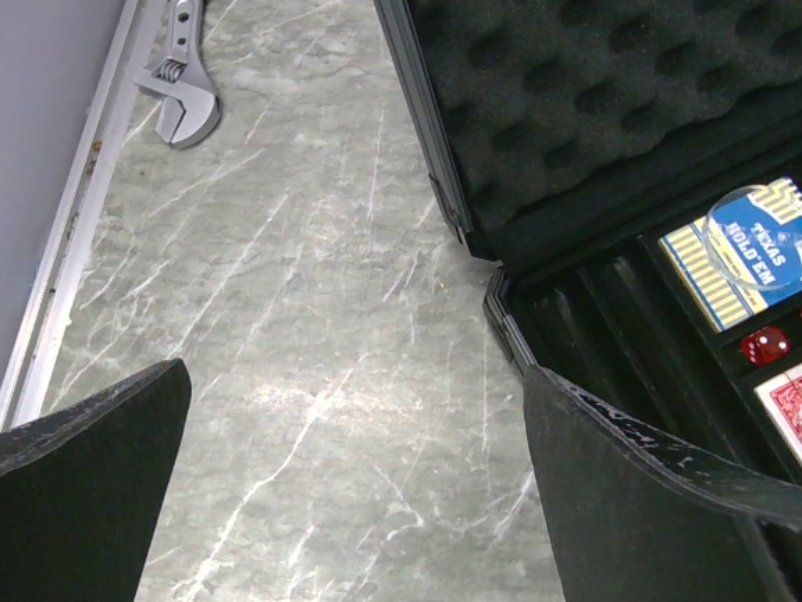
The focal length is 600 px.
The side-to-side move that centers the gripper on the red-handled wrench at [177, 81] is 14.5 centimeters left.
